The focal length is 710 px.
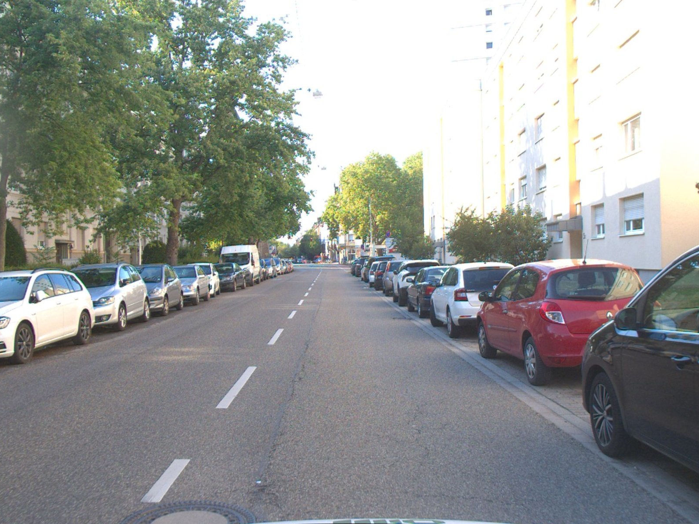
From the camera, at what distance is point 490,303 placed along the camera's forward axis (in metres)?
11.4

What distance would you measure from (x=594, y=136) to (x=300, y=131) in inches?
852

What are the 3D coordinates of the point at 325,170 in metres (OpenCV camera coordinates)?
(-2.03, -7.51, 60.75)

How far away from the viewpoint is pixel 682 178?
22.9 meters

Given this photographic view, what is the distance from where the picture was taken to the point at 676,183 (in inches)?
902

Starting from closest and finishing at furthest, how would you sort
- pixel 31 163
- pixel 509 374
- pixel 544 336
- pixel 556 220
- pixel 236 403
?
1. pixel 236 403
2. pixel 544 336
3. pixel 509 374
4. pixel 31 163
5. pixel 556 220

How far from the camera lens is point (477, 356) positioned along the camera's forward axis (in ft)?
38.8

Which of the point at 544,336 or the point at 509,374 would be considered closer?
the point at 544,336

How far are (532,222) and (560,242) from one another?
229 centimetres

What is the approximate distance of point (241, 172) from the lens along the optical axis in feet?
145

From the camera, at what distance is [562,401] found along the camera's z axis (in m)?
7.90

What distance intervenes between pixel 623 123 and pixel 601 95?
2.38 m

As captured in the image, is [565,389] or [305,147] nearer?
[565,389]

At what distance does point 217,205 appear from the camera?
206 ft

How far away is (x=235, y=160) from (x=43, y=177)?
26610 mm

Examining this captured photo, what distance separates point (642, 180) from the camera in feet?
80.4

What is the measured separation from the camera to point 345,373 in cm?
1012

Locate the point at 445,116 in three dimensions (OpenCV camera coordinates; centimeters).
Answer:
(888, -1282, 6500)

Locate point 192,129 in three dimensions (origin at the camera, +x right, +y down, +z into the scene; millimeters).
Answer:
(-9338, -7557, 42066)

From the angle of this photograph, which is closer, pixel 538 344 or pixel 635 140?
pixel 538 344

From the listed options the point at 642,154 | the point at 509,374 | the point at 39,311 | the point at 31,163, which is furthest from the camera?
the point at 642,154

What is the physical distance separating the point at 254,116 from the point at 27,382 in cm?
4195

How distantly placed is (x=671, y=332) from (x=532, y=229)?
31.7 meters
